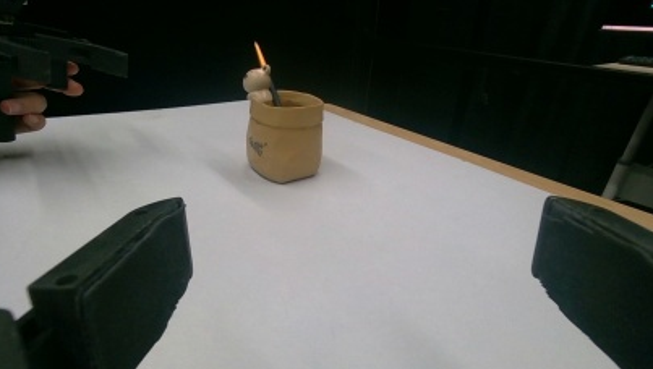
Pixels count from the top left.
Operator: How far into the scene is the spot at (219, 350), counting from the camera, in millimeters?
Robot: 176
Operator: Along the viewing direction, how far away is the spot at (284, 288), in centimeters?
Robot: 22.0
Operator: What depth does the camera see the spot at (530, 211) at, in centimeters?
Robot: 33.9
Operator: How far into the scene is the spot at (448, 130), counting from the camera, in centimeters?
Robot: 159.2
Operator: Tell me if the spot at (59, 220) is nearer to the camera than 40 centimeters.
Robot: Yes.
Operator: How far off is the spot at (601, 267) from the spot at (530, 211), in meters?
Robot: 0.310
